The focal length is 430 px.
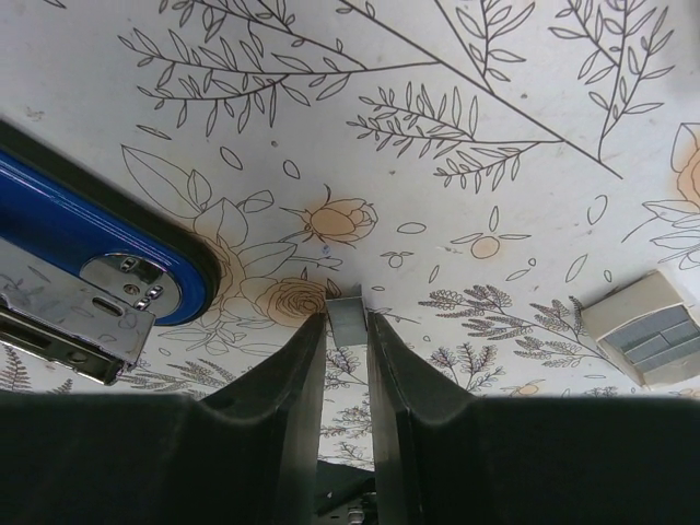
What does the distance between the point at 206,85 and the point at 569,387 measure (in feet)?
0.641

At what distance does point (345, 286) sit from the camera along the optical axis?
14.4 cm

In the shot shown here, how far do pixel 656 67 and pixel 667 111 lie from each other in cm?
1.3

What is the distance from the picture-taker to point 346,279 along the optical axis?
142mm

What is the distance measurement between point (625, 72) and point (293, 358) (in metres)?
0.101

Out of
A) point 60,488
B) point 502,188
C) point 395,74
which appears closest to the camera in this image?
point 60,488

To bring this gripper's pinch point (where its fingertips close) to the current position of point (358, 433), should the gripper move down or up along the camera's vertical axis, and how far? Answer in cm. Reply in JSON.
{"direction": "down", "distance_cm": 6.8}

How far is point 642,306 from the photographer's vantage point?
0.141 meters

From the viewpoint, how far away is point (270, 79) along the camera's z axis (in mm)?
96

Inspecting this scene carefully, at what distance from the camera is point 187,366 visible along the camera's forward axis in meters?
0.175

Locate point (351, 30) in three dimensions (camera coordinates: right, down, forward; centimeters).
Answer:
(0.0, -5.0, 9.0)

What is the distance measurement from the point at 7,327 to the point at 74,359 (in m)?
0.016

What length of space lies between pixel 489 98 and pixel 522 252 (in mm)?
54

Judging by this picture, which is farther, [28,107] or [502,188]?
[502,188]

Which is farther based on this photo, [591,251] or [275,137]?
[591,251]

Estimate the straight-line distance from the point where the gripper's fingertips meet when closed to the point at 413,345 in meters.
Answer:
0.036

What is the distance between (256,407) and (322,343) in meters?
0.066

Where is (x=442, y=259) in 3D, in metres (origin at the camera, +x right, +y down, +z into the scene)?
(0.029, -0.002, 0.138)

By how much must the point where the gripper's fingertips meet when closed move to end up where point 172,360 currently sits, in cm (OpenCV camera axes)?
(-7.0, 1.8, 2.1)

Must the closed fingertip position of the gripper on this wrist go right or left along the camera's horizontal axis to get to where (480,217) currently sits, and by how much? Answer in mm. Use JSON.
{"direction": "right", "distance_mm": 40}

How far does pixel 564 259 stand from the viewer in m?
0.140

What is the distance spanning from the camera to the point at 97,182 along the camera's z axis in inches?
4.37

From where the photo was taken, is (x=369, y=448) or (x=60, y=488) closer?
(x=60, y=488)

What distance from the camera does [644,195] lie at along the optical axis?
0.123 m

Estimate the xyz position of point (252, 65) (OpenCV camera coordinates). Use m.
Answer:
(-0.022, -0.044, 0.094)

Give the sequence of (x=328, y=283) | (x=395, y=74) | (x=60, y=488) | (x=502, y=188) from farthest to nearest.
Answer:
1. (x=328, y=283)
2. (x=502, y=188)
3. (x=395, y=74)
4. (x=60, y=488)

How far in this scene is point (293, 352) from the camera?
0.104 m
